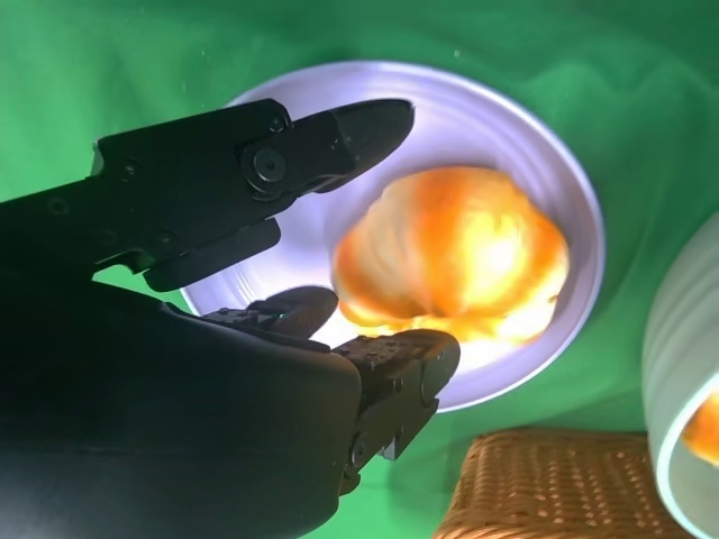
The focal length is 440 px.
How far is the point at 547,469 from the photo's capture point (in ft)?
0.885

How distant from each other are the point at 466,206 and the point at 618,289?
4.00 inches

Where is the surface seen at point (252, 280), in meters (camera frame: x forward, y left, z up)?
(0.241, 0.061, -0.006)

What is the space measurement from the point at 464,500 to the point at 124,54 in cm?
30.3

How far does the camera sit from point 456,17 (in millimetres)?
156

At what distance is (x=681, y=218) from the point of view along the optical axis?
0.620ft

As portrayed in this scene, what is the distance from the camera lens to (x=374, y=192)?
0.184 metres

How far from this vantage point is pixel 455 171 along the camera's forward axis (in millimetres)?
177

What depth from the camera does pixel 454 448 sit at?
307 mm

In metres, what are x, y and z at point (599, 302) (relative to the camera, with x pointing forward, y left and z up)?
(0.219, -0.119, -0.017)

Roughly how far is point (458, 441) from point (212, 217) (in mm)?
274

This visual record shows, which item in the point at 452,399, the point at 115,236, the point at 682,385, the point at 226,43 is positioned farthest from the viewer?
the point at 452,399

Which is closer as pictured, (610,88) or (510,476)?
(610,88)

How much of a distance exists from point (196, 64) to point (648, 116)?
0.596ft

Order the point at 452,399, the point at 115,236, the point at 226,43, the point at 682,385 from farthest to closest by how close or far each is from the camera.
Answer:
1. the point at 452,399
2. the point at 226,43
3. the point at 682,385
4. the point at 115,236

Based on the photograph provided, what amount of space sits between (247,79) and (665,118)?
0.543 ft

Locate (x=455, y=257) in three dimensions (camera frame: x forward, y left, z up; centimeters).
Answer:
(17.2, -3.6, 0.4)

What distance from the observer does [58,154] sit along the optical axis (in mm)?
210

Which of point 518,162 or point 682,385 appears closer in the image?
point 682,385

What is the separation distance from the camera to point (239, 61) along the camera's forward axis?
0.581 feet

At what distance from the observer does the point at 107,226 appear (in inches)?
2.61

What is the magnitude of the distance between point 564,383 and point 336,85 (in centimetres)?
20.7

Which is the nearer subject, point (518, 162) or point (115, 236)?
point (115, 236)
